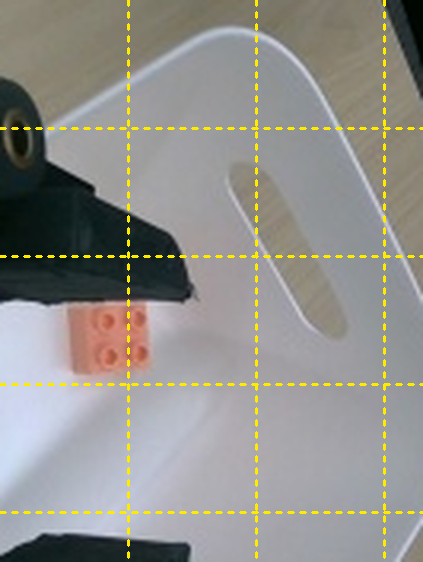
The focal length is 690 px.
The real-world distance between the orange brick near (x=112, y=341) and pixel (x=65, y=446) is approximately 5.4 centimetres.
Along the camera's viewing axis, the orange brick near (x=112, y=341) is 31.7 centimetres out.
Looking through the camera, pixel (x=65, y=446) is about 31.5 centimetres away.
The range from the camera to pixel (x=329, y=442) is 29.6 centimetres.
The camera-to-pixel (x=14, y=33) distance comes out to 32.1 centimetres.
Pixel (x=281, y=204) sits 41.2 centimetres from the camera.
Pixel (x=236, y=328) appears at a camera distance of 33.1 centimetres.
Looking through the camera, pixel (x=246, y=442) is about 32.7 centimetres away.
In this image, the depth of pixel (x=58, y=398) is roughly 31.6 centimetres.
